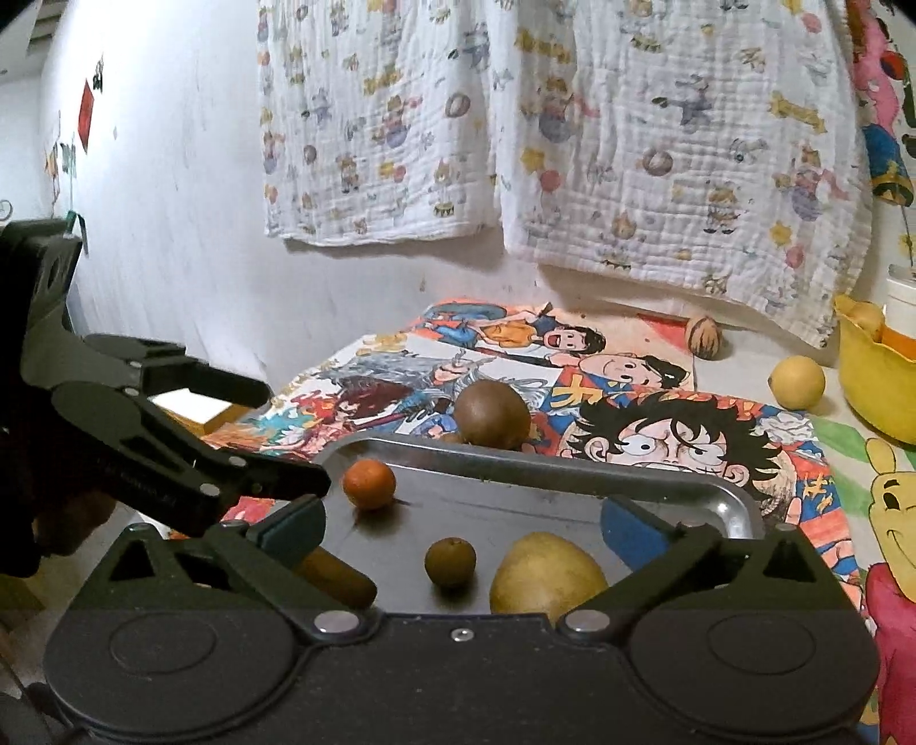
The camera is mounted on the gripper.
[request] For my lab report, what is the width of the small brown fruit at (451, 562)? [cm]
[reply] 2.7 cm
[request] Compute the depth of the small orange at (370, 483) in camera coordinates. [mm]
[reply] 263 mm
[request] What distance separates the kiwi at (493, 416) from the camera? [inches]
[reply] 12.5 in
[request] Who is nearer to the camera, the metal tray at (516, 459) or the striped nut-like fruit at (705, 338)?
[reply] The metal tray
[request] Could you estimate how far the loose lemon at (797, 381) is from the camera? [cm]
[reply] 32.2 cm
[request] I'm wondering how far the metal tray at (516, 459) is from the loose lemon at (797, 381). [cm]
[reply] 29.5 cm
